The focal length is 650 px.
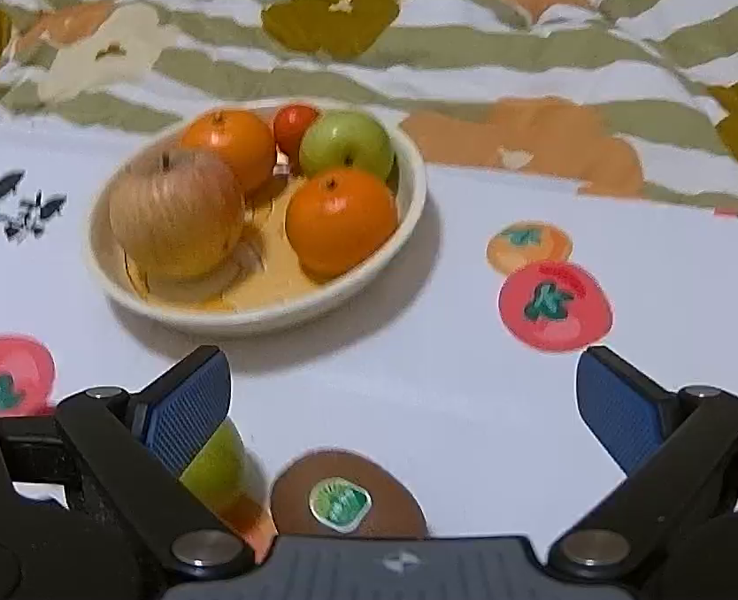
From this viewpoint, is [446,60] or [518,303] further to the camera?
[446,60]

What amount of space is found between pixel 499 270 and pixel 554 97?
0.49 meters

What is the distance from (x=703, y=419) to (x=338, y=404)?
0.23 meters

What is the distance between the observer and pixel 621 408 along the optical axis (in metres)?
0.11

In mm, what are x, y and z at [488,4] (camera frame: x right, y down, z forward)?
(175, -429, 886)

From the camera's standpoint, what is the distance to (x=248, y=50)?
0.95 meters

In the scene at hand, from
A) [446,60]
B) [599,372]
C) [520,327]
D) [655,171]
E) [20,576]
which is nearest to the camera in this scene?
[20,576]

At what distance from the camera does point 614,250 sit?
0.35m

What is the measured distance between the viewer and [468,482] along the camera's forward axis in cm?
26.8

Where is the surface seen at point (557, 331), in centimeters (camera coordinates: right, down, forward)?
(9.2, 1.7, 31.7)

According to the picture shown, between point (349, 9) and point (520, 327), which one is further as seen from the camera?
point (349, 9)

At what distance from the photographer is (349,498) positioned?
0.23 m

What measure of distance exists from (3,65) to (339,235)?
41.93 inches

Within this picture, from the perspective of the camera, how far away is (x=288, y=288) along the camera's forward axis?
0.35 m

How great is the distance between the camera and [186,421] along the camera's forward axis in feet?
0.37

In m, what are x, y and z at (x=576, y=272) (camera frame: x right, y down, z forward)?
(0.111, -0.013, 0.343)

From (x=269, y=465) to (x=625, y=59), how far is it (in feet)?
2.31

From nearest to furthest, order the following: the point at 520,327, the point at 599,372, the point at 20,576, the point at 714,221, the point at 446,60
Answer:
the point at 20,576 → the point at 599,372 → the point at 520,327 → the point at 714,221 → the point at 446,60

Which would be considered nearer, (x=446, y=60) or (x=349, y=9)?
(x=446, y=60)

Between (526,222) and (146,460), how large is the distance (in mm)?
326

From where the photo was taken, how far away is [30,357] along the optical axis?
0.33m

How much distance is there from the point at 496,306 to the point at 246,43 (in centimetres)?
79.2

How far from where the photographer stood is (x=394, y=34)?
87.5 centimetres
